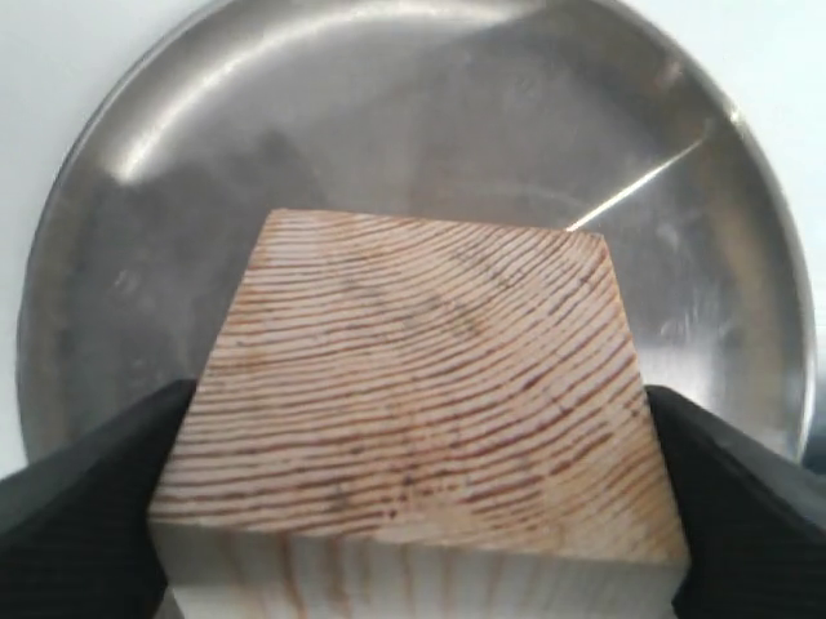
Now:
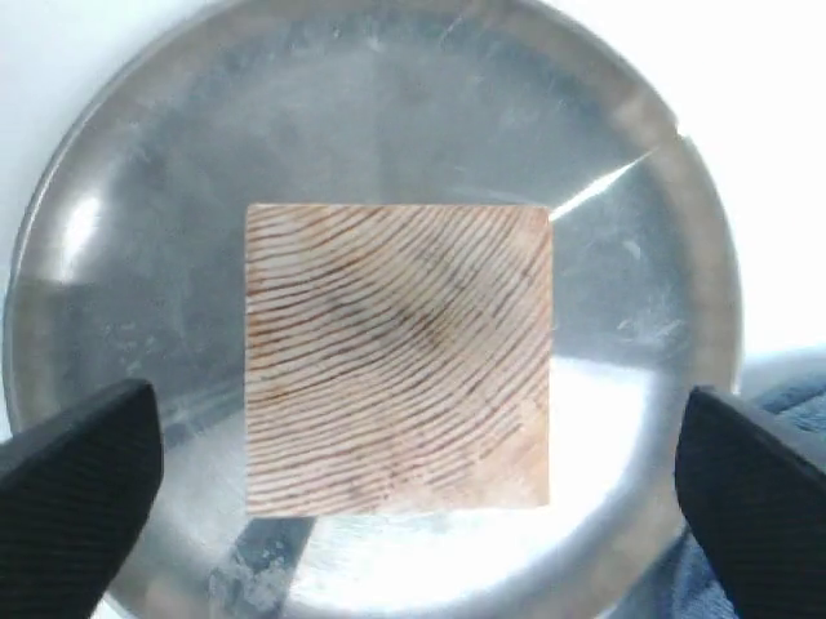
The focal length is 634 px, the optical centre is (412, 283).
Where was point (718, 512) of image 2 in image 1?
on the gripper
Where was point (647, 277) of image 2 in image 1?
[696, 272]
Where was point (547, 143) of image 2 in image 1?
[588, 137]
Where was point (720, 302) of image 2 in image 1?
[779, 297]
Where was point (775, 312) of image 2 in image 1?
out of view
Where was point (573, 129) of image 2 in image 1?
[615, 121]
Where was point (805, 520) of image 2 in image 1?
on the gripper
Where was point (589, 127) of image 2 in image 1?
[632, 118]
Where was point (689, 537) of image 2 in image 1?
on the gripper
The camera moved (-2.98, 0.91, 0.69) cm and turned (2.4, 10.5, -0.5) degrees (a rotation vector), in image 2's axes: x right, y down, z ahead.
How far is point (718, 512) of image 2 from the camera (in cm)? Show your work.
Same point in image 1: it moves with the camera, so can't triangulate
Estimated depth: about 8.4 cm
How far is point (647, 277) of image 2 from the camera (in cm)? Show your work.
Same point in image 1: (696, 272)
Lens distortion: small
With the camera's turn undone = (696, 272) rotated by (-2.4, -10.5, 0.5) degrees = (566, 300)
Disparity in x = 566 - 647 = -81 px
Pixels from centre = 566 - 412 = 154 px
Depth = (focal length * move right - pixels from centre * move ahead) / disparity = (634 * (-2.98) - 154 * 0.69) / (-81) = (-1889.32 - 106.26) / (-81) = -1995.58 / (-81) = 24.6 cm
